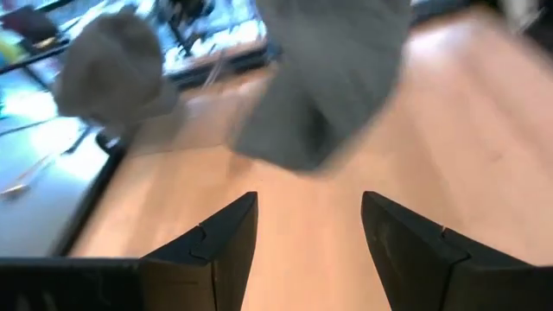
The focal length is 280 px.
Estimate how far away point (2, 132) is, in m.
3.250
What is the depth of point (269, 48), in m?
0.609
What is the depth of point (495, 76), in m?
0.386
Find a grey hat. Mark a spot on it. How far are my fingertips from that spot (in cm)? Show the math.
Where the fingertips would meet: pixel (304, 207), depth ≈ 11.0 cm
Grey hat: pixel (114, 92), depth ≈ 43.9 cm
Ahead = object depth - fingertip depth = 43.9 - 11.0 = 32.9 cm
Right of the fingertips ≈ -27.0 cm
Down from the fingertips ≈ -12.4 cm
Straight-line distance = √(ahead² + right² + down²) = √(32.9² + (-27.0)² + (-12.4)²) = 44.3 cm
